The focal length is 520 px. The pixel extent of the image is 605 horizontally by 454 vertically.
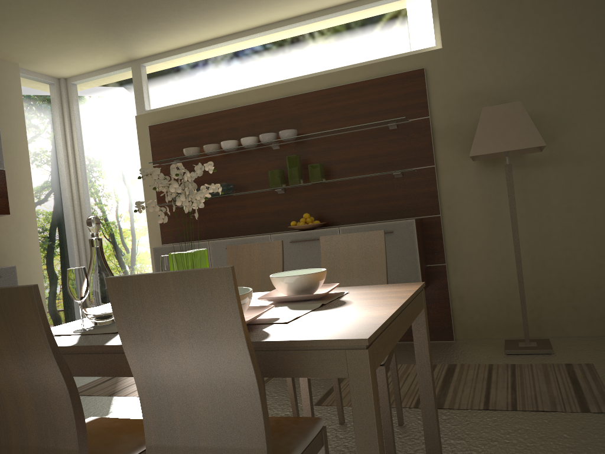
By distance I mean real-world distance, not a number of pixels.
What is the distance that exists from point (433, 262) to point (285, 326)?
2959mm

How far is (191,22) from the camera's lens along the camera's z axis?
4.68 m

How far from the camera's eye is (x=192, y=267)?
199cm

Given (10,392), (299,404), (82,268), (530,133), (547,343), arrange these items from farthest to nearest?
1. (547,343)
2. (530,133)
3. (299,404)
4. (82,268)
5. (10,392)

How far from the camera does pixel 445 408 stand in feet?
9.44

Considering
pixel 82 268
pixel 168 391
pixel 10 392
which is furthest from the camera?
pixel 82 268

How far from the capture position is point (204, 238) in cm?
512

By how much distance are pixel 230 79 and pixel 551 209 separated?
123 inches

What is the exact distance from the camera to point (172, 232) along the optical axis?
525 cm

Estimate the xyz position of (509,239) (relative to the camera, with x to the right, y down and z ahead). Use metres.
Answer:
(1.64, 0.10, 4.15)

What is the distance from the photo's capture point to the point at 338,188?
4602mm

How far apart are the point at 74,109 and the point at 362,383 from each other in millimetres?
5496

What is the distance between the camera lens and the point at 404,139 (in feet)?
14.4

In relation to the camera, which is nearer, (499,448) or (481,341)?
(499,448)

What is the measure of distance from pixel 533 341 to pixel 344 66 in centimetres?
277

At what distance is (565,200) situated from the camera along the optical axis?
13.1 ft

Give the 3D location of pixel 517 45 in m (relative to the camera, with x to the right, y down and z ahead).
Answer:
(1.67, -1.41, 4.07)

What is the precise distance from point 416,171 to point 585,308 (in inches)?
65.4

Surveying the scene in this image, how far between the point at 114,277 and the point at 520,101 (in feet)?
10.7

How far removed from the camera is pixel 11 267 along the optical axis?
14.8ft

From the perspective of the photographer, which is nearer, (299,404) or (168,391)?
(168,391)

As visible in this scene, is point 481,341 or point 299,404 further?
point 481,341

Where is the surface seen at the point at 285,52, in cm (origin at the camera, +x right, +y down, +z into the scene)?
(-16, -162, 489)
